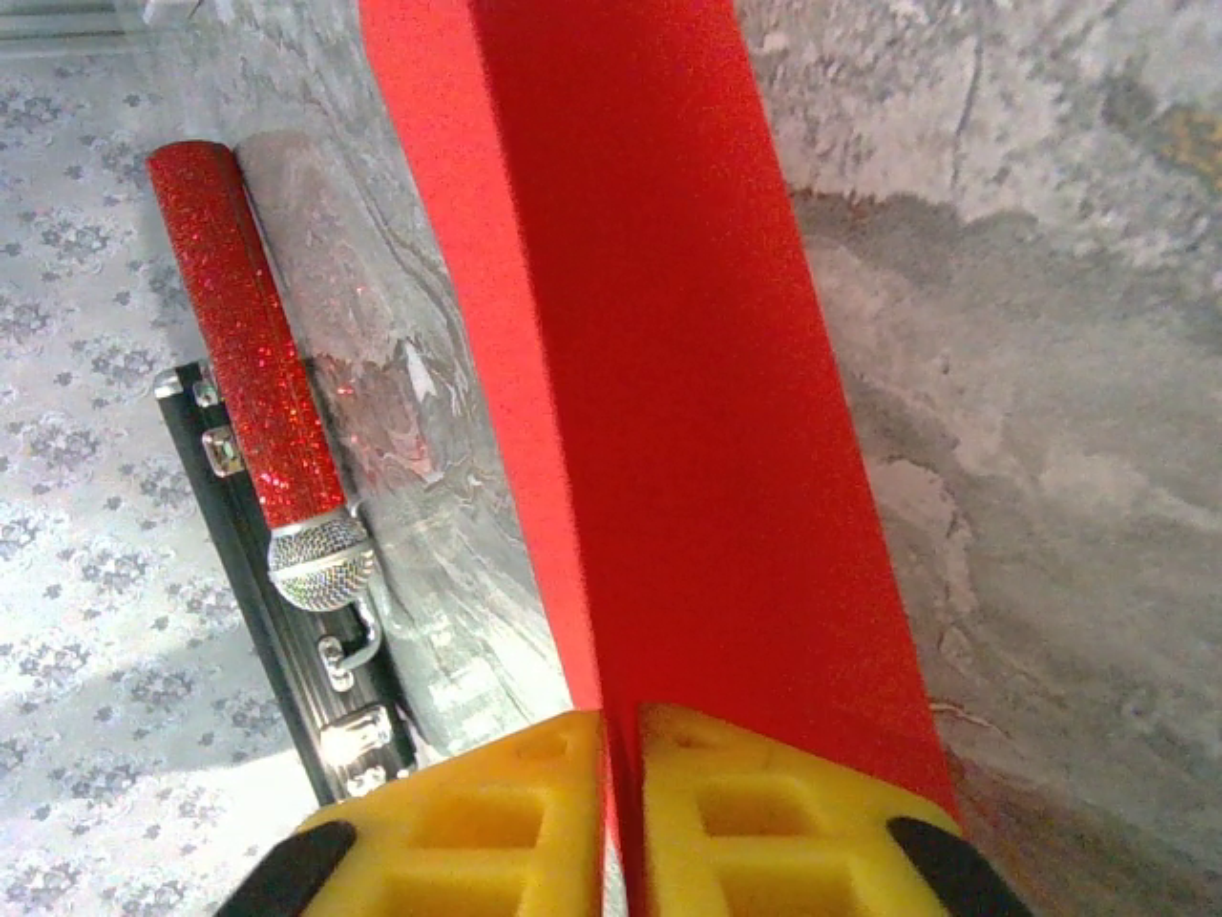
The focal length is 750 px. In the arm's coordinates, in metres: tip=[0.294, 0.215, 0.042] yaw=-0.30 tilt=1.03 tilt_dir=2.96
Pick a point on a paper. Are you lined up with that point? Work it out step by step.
Paper: pixel (688, 383)
Going straight down, the gripper lands at: (710, 694)
Offset right in the image: about -0.013 m
Offset up in the image: about 0.039 m
Image right, in the arm's axes = (cos(yaw), sin(yaw)) = (cos(-0.30), sin(-0.30)) = (0.955, -0.296)
Image up, in the arm's axes = (-sin(yaw), cos(yaw)) = (0.296, 0.955)
Move = offset right * image right + offset up * image up = -0.013 * (0.955, -0.296) + 0.039 * (0.296, 0.955) = (-0.001, 0.041) m
Target = tip + move = (0.294, 0.215) + (-0.001, 0.041) = (0.293, 0.256) m
Length of the move = sqrt((-0.001)^2 + 0.041^2) = 0.041 m
Lined up (within 0.02 m)? 0.041 >= 0.02, so no
